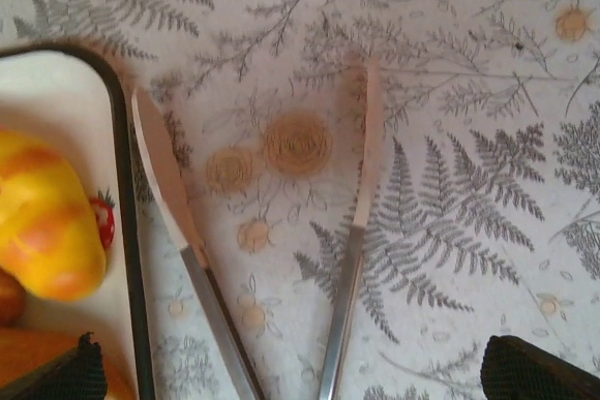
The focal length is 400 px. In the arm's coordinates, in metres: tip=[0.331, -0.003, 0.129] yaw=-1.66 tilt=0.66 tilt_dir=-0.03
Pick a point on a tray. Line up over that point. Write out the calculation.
Tray: at (124, 182)
Where the gripper would land: (303, 328)
Error right in the picture ≈ -0.093 m
Error up in the picture ≈ 0.078 m
Picture right, in the arm's axes = (cos(yaw), sin(yaw)) = (cos(-1.66), sin(-1.66)) = (-0.089, -0.996)
Picture up, in the arm's axes = (-sin(yaw), cos(yaw)) = (0.996, -0.089)
Move = error right * picture right + error up * picture up = -0.093 * (-0.089, -0.996) + 0.078 * (0.996, -0.089) = (0.086, 0.086) m
New position = tip + move = (0.331, -0.003) + (0.086, 0.086) = (0.417, 0.083) m
Distance to move = sqrt(0.086^2 + 0.086^2) = 0.122 m
Lined up before the move (within 0.02 m)? 0.122 >= 0.02, so no
